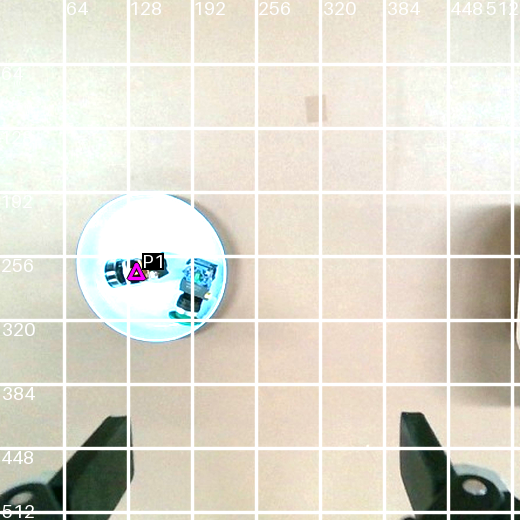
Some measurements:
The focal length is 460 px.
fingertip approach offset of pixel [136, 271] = 36.9 centimetres
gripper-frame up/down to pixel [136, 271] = up: 0.6 centimetres
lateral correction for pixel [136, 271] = left: 18.0 centimetres
